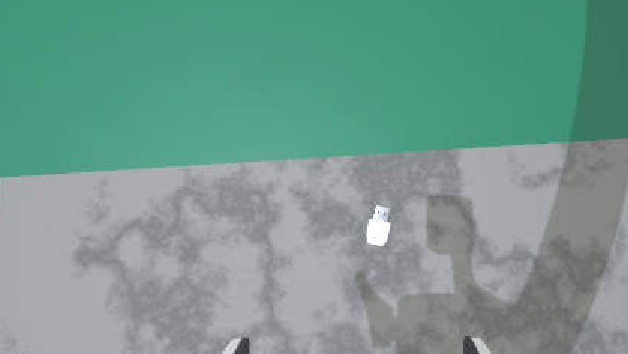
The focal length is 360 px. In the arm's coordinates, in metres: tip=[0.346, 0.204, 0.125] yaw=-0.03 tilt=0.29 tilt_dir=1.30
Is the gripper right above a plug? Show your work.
Plug: pixel (378, 227)
Where the gripper would land: (342, 270)
Error right in the picture ≈ 0.030 m
Error up in the picture ≈ 0.036 m
Picture right, in the arm's axes = (cos(yaw), sin(yaw)) = (cos(-0.03), sin(-0.03)) = (1.000, -0.030)
Picture up, in the arm's axes = (-sin(yaw), cos(yaw)) = (0.030, 1.000)
Move = error right × picture right + error up × picture up = 0.030 × (1.000, -0.030) + 0.036 × (0.030, 1.000) = (0.031, 0.035) m
New position = tip + move = (0.346, 0.204) + (0.031, 0.035) = (0.377, 0.239) m
Length of the move = √(0.031² + 0.035²) = 0.047 m
Lined up (within 0.02 m)? 0.047 ≥ 0.02, so no
